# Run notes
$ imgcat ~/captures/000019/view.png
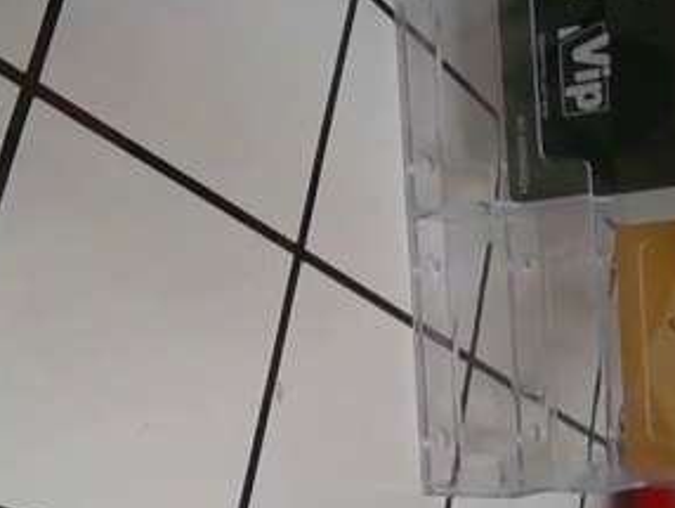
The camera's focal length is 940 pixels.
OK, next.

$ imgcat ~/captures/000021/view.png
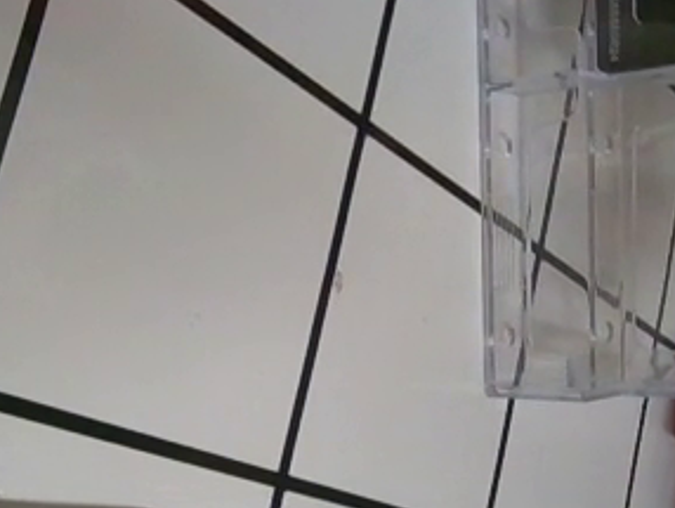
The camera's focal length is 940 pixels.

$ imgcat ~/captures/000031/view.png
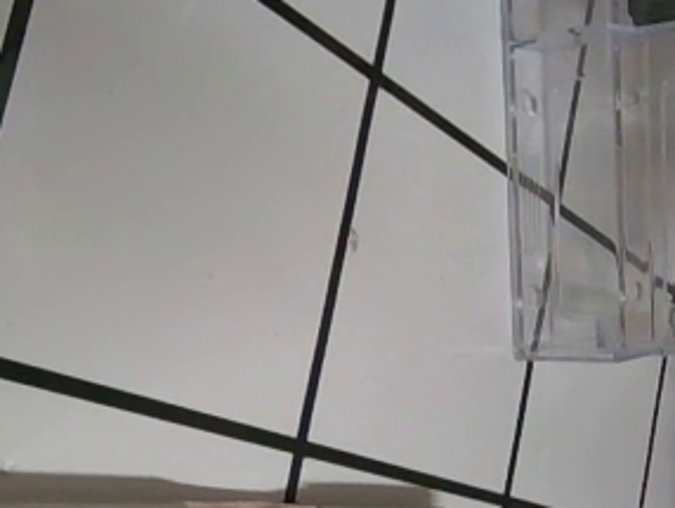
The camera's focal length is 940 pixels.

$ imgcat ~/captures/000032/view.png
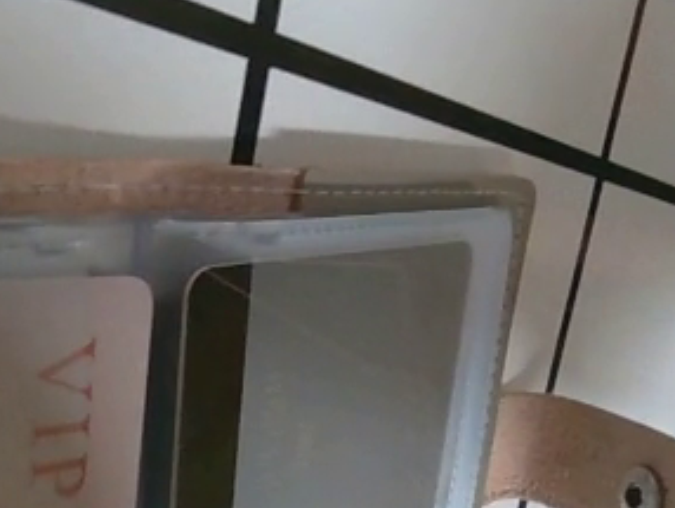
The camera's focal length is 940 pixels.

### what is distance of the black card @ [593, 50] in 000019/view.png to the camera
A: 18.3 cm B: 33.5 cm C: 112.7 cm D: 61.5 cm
B

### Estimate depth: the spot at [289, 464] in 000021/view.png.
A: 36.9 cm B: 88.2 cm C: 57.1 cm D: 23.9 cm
D

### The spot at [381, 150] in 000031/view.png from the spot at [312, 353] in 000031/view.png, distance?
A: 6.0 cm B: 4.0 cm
A

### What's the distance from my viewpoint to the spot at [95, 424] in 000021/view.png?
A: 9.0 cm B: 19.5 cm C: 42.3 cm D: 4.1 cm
B

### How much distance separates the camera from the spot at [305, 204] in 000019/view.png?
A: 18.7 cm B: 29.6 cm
B

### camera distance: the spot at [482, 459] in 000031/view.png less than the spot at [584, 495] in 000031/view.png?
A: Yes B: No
A

